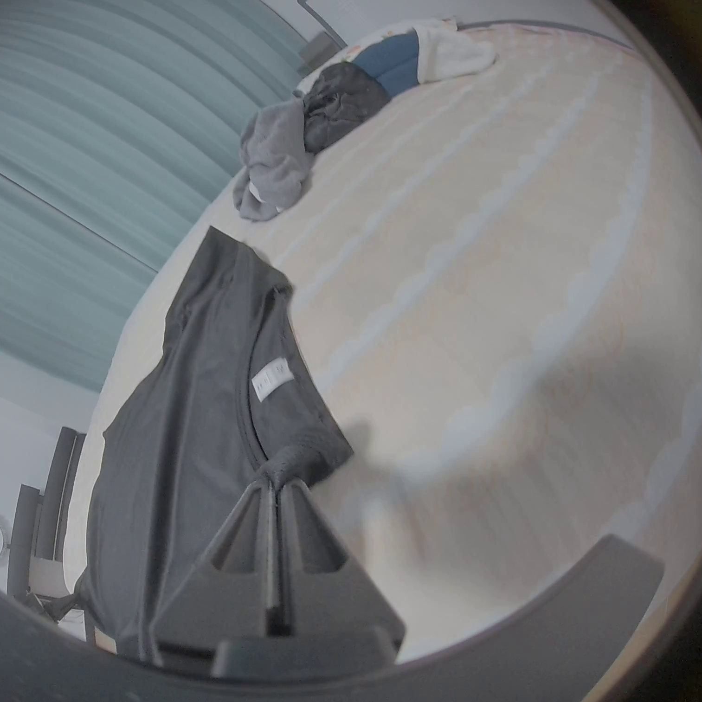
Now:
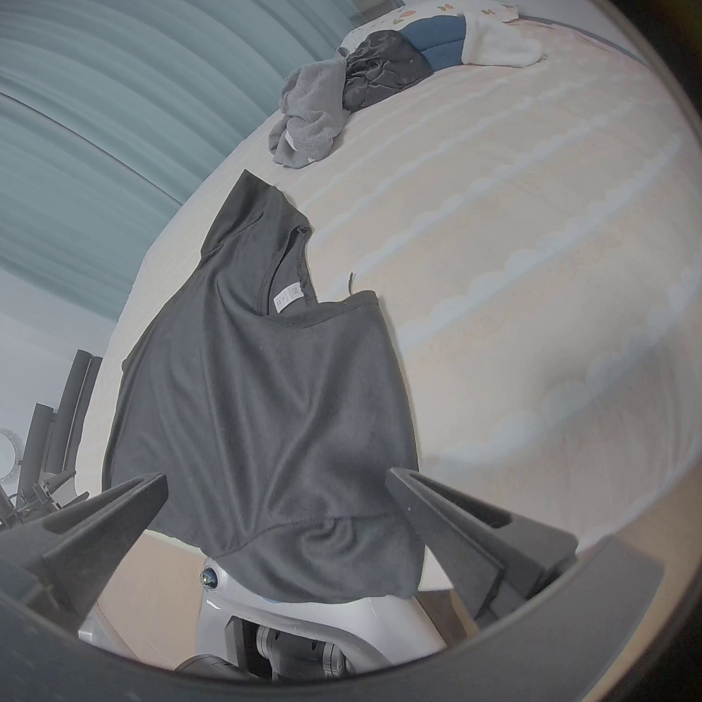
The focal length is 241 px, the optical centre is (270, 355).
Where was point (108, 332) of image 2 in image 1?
[90, 409]
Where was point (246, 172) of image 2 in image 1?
[212, 229]
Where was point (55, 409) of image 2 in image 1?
[42, 490]
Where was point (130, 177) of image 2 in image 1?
[104, 248]
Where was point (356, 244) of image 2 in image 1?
[354, 299]
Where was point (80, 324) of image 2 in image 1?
[63, 398]
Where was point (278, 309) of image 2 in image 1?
[260, 394]
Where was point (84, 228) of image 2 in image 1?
[62, 300]
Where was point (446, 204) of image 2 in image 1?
[460, 230]
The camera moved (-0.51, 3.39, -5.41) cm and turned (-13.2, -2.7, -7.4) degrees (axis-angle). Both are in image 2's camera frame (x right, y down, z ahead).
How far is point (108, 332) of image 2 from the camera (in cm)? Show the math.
Match in image 1: (90, 409)
Lens distortion: too large to triangulate
Depth ≈ 233.2 cm
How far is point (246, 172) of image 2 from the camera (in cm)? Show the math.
Match in image 1: (212, 229)
Lens distortion: too large to triangulate
Depth ≈ 33.5 cm
